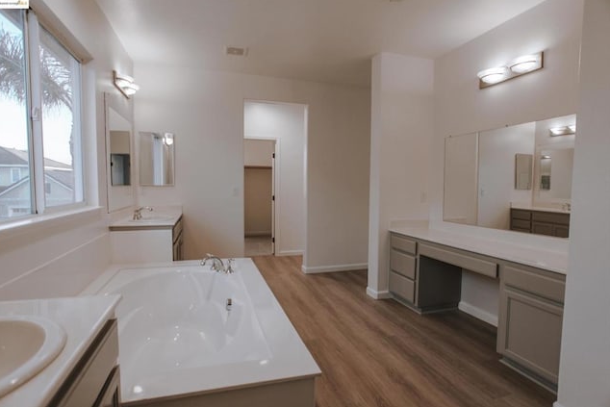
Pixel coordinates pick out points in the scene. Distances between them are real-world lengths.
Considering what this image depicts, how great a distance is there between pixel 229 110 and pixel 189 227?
157cm

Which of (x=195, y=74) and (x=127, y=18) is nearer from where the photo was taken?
(x=127, y=18)

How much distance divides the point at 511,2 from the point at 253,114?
3.65 meters

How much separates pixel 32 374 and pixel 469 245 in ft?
8.82

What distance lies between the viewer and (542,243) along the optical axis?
240cm

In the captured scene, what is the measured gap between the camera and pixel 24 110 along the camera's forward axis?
5.30 feet

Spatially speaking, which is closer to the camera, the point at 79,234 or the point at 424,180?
the point at 79,234

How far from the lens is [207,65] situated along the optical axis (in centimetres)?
379

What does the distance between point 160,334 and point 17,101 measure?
169 cm

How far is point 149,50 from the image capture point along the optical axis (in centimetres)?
336

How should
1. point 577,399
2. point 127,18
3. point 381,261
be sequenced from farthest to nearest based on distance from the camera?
point 381,261 → point 127,18 → point 577,399

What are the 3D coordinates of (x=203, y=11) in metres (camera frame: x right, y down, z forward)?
(-0.82, -1.56, 2.58)

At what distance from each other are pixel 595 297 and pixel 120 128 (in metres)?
3.74

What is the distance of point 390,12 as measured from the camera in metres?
2.57

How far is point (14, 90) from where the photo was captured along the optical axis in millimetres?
1538

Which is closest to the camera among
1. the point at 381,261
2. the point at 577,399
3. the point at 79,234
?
the point at 577,399

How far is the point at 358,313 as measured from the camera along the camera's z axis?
309 centimetres

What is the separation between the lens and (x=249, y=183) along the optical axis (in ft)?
23.9

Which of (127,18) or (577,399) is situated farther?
(127,18)

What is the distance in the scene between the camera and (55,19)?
5.86ft

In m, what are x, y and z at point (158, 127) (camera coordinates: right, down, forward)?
(-1.77, -0.92, 3.83)

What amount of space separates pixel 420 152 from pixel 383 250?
1.17 m

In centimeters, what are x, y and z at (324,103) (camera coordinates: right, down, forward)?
(27, -138, 439)
